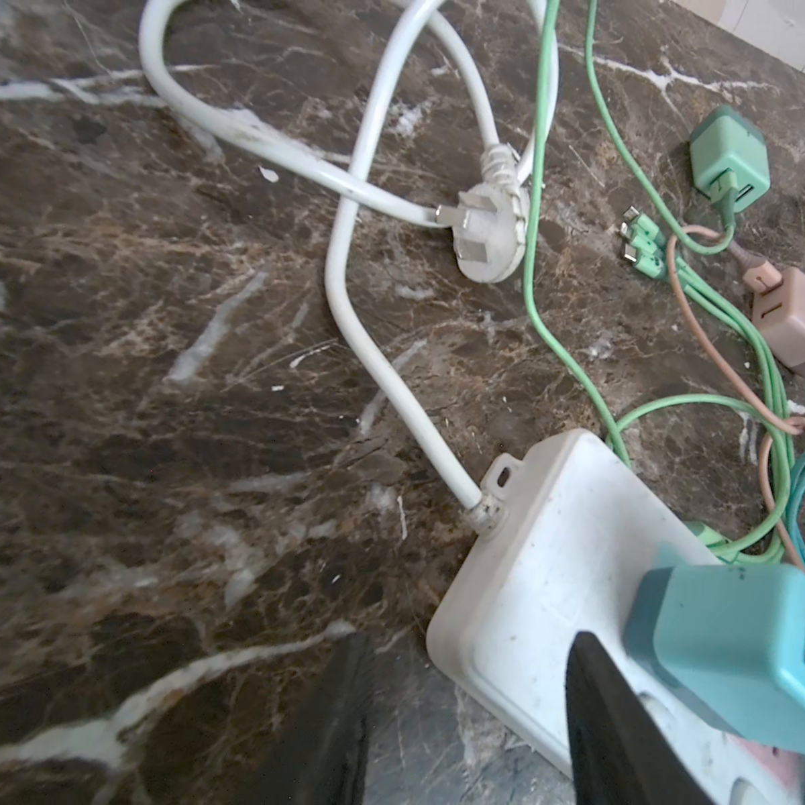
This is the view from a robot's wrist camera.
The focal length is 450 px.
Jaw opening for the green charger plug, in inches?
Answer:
2.1 inches
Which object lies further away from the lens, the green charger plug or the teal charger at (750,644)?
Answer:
the green charger plug
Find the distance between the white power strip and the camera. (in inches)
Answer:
4.7 inches
